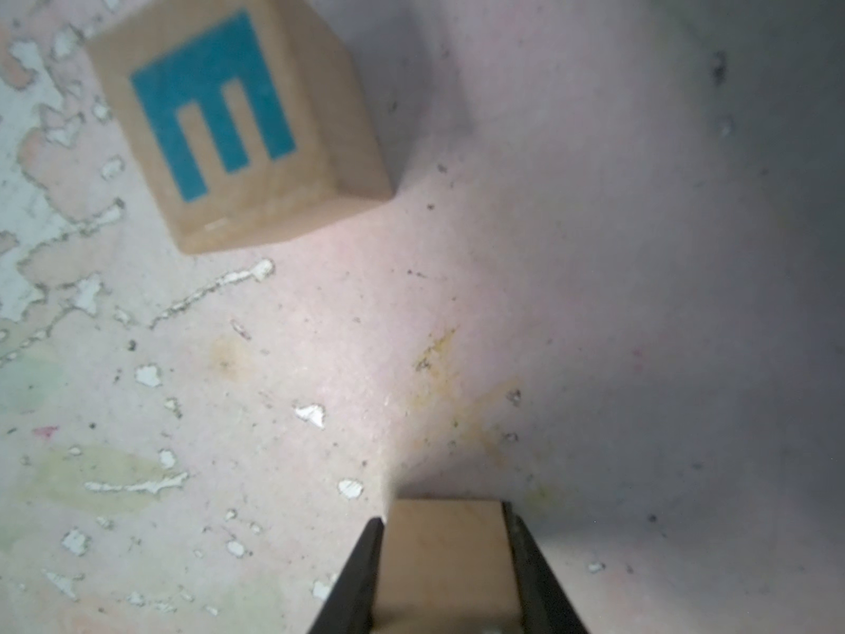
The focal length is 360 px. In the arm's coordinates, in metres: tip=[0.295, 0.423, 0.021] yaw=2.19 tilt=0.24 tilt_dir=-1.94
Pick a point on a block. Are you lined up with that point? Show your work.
Block: at (447, 586)
Spot straight below the gripper: (452, 519)
Gap right in the image ≈ 0.001 m
Gap up in the image ≈ 0.008 m (as if seen from straight overhead; perspective puts the point's pixel below the landing spot)
Image right, in the arm's axes = (cos(yaw), sin(yaw)) = (cos(2.19), sin(2.19)) = (-0.580, 0.814)
Image up, in the arm's axes = (-sin(yaw), cos(yaw)) = (-0.814, -0.580)
Move = gap right × image right + gap up × image up = 0.001 × (-0.580, 0.814) + 0.008 × (-0.814, -0.580) = (-0.007, -0.004) m
Goal = tip + move = (0.295, 0.423) + (-0.007, -0.004) = (0.288, 0.419) m
Length of the move = √((-0.007)² + (-0.004)²) = 0.008 m
Lined up (within 0.02 m)? 0.008 < 0.02, so yes
